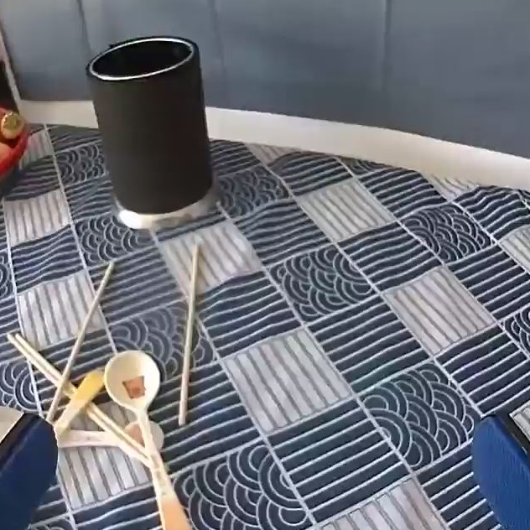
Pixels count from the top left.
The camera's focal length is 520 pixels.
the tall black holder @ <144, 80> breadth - 98 mm
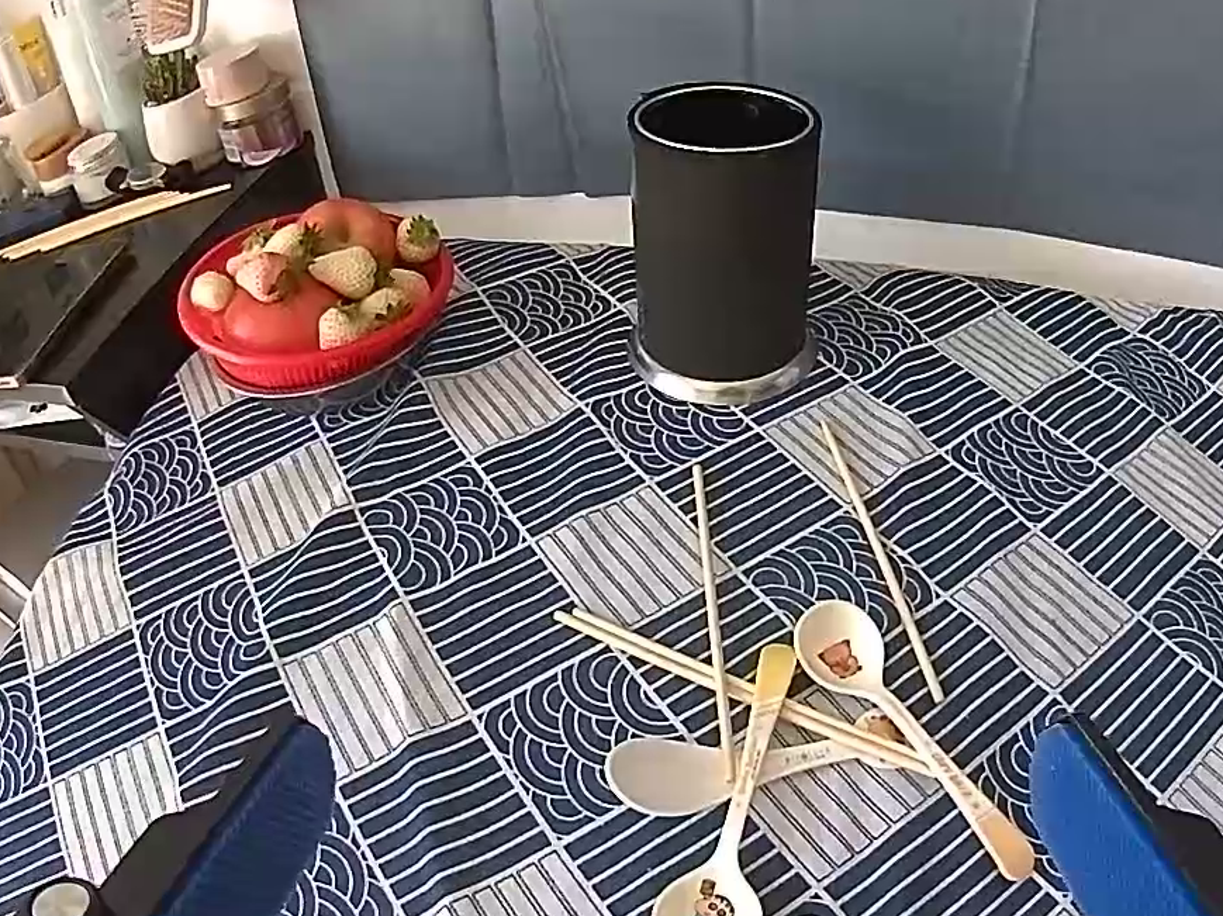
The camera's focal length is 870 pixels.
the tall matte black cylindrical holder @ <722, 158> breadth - 97 mm
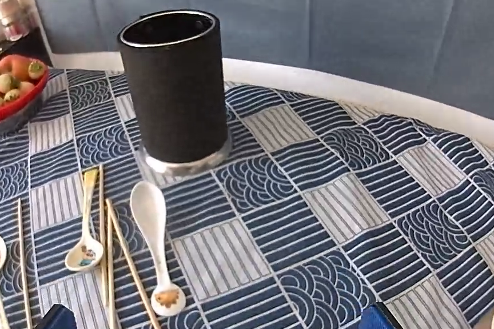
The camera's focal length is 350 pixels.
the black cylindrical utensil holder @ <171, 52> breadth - 95 mm
